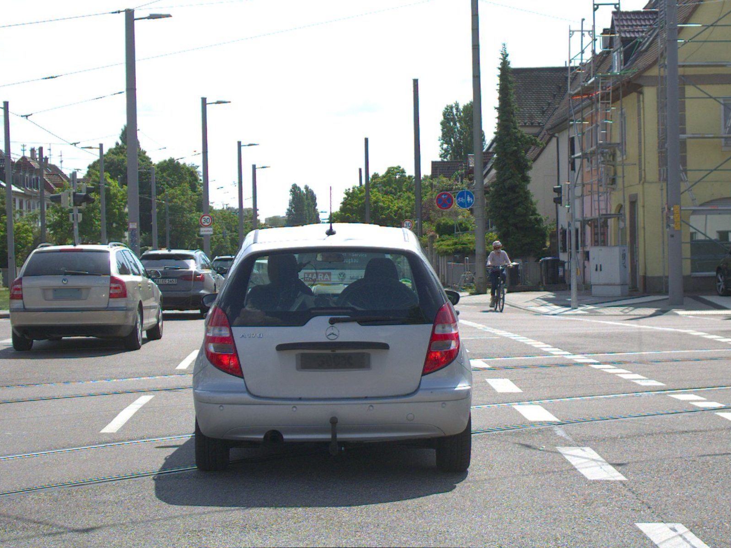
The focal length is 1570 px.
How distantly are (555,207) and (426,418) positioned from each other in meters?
65.3

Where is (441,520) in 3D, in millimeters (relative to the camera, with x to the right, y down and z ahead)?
(408, 1323, 8465)

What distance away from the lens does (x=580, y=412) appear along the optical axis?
13.6m

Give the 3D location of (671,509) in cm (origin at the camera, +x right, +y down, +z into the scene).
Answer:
(173, 132, 887)

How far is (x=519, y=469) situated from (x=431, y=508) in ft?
5.65

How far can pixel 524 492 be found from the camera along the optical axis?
9430 millimetres

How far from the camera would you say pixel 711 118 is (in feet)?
146

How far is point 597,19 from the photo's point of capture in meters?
47.2

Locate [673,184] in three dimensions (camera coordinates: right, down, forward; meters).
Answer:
(8.74, -2.53, 44.51)

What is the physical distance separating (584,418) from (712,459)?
2.41m

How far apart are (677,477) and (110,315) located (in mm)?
11548

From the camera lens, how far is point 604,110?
52.8 m

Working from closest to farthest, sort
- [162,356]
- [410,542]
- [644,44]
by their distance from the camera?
[410,542]
[162,356]
[644,44]

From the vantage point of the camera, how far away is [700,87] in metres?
44.5

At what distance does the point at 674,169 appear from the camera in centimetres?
4450

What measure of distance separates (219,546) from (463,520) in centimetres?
148

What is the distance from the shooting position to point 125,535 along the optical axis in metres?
8.01

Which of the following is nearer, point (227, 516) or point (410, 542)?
point (410, 542)

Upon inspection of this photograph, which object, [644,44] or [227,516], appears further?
[644,44]

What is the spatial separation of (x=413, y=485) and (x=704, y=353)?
1233cm

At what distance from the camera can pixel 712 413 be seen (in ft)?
44.1

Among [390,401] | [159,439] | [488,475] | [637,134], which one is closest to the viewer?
[390,401]

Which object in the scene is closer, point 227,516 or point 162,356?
point 227,516
